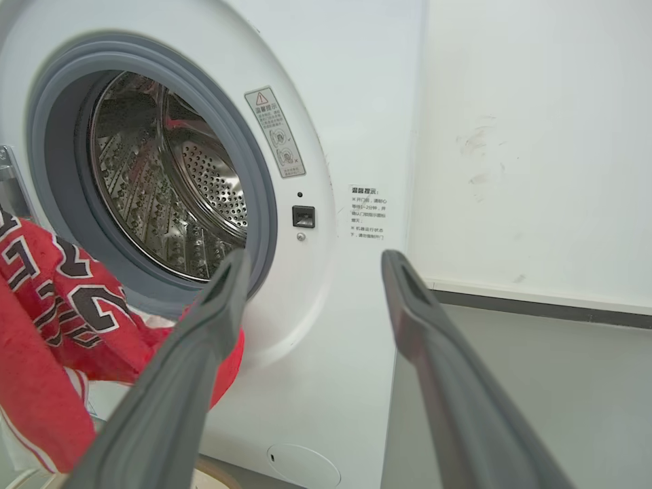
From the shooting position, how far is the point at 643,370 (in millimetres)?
762

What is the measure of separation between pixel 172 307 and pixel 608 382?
2.978ft

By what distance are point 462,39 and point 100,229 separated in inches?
31.46

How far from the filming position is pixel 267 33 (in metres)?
0.25

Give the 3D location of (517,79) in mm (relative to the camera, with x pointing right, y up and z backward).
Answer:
(415, 359, -728)

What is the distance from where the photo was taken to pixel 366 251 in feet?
1.02

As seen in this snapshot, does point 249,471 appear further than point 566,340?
No

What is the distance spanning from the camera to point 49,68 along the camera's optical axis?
332 mm

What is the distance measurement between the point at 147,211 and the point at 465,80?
0.77m

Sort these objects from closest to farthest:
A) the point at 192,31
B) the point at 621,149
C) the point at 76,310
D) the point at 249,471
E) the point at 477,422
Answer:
the point at 477,422, the point at 76,310, the point at 192,31, the point at 249,471, the point at 621,149

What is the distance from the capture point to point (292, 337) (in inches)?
15.59

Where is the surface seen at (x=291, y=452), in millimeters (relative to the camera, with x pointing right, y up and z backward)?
(-51, -308, -490)

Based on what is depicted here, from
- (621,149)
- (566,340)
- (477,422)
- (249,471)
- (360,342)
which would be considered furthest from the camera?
(566,340)

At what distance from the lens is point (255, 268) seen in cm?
37.5

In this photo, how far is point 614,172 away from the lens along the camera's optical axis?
75.1 cm

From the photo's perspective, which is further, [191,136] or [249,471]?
[191,136]

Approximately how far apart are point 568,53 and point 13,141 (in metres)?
0.98

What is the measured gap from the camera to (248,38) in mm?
267

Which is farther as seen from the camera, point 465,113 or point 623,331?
point 623,331

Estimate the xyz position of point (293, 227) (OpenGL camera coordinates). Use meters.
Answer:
(-0.034, 0.018, -0.341)

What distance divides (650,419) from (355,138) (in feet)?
2.77

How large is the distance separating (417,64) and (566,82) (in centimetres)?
68.0

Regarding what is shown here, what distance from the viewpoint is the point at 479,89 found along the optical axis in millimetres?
755
